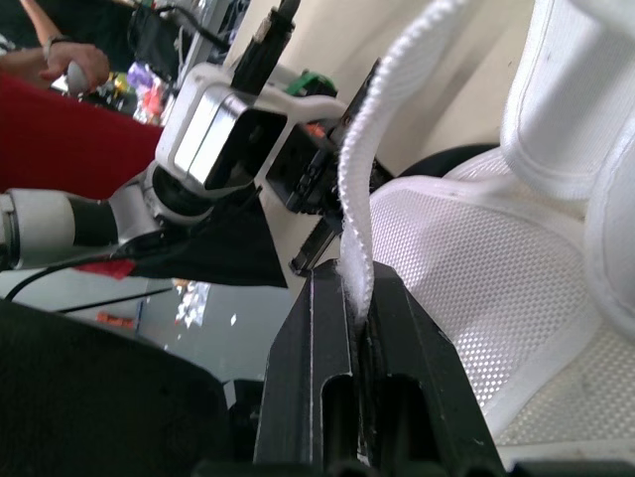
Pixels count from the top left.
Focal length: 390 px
estimated 3D distance, the spot at pixel (558,168) to the spot at pixel (190,211) (inches): 10
estimated 3D distance, the spot at pixel (528,238) to the spot at pixel (56,214) (inches): 13
estimated 3D distance, the spot at pixel (332,327) to the spot at pixel (190,163) (inches): 5
